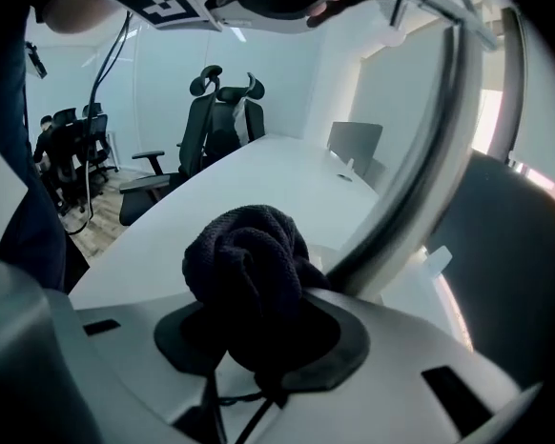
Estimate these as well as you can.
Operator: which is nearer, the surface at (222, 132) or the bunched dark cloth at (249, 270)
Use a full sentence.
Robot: Looking at the surface at (222, 132) and the bunched dark cloth at (249, 270), the camera sits closer to the bunched dark cloth at (249, 270).
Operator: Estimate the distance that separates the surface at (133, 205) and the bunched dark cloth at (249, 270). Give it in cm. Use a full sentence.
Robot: The Euclidean distance from the surface at (133, 205) to the bunched dark cloth at (249, 270) measures 80.2 centimetres.
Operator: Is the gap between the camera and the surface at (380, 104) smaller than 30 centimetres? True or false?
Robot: False
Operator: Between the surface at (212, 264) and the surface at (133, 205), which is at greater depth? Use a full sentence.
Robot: Of the surface at (212, 264) and the surface at (133, 205), the more distant from the viewpoint is the surface at (133, 205).
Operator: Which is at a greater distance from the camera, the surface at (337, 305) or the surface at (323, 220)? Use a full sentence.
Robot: Between the surface at (337, 305) and the surface at (323, 220), the greater distance from the camera belongs to the surface at (323, 220).
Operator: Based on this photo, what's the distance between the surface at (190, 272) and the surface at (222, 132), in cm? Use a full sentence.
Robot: The distance separating the surface at (190, 272) and the surface at (222, 132) is roughly 145.7 centimetres.
